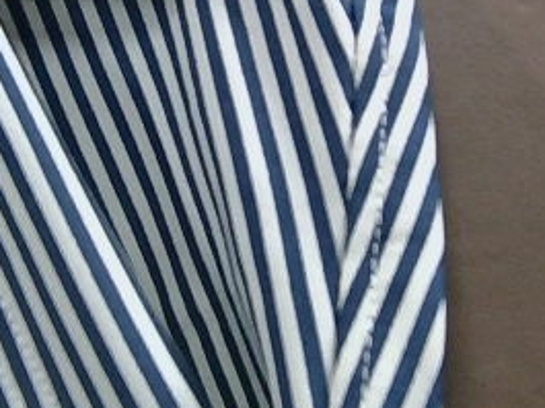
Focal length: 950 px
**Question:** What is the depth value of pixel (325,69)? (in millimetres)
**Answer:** ~190 mm.

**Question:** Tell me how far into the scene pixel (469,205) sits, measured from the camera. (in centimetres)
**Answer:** ~19.1 cm.

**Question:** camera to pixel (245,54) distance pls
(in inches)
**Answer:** ~7.6 in.

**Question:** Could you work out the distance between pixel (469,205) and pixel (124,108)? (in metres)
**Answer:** ~0.075 m.

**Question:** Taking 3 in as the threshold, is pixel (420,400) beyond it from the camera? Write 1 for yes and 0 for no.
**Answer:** 1

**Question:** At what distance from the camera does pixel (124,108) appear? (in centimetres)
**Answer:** ~20.4 cm.

